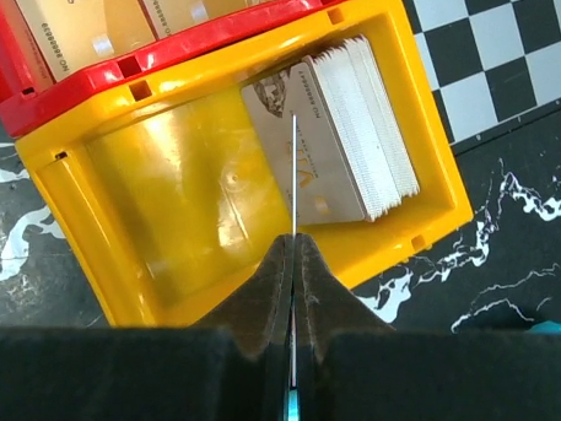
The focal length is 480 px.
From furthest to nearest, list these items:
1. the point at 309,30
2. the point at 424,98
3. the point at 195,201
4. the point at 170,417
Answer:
the point at 195,201 > the point at 424,98 > the point at 309,30 > the point at 170,417

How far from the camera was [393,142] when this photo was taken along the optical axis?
0.242 metres

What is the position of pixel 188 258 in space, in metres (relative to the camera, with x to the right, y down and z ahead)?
(-0.051, 0.026, 0.272)

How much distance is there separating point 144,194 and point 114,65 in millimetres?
95

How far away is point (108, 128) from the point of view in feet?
0.711

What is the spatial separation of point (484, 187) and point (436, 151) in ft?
0.406

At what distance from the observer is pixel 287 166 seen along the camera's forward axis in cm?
26.9

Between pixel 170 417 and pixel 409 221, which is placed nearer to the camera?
pixel 170 417

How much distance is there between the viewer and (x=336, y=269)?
0.223 meters

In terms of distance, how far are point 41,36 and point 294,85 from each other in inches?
5.01

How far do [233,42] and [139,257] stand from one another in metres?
0.128

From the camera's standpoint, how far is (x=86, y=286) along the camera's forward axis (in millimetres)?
260

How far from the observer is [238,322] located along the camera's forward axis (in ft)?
0.270

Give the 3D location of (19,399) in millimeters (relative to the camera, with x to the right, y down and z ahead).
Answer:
(-17, 12, 32)

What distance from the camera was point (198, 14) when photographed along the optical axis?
0.241m

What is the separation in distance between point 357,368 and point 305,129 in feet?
0.724

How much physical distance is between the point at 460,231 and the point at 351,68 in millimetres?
157

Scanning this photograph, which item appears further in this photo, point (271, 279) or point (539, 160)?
point (539, 160)

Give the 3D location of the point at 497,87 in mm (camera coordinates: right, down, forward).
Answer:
(140, -79, 300)

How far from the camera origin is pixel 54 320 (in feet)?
0.844

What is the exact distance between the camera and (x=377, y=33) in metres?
0.222

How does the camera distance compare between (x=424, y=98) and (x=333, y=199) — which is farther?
(x=333, y=199)

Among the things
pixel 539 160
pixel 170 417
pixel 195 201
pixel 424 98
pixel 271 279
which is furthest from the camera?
pixel 539 160
